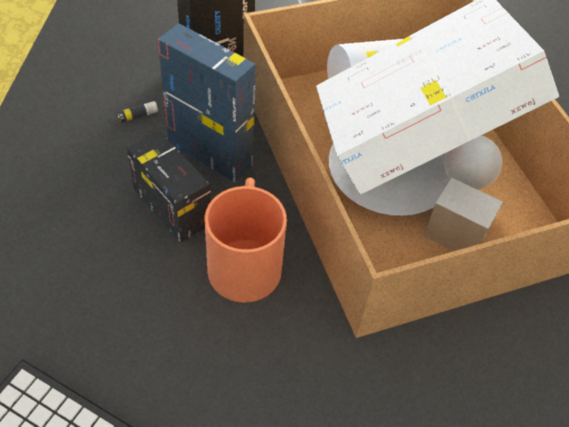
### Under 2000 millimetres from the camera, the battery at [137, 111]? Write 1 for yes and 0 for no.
1

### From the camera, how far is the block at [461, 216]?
784 millimetres

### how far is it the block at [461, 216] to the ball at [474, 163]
74 millimetres

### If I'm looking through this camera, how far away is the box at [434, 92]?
682 millimetres

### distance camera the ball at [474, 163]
819 millimetres

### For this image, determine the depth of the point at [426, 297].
741 millimetres

